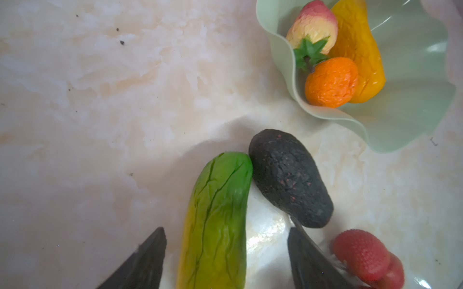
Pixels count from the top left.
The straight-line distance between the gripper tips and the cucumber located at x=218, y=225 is 1.4 cm.
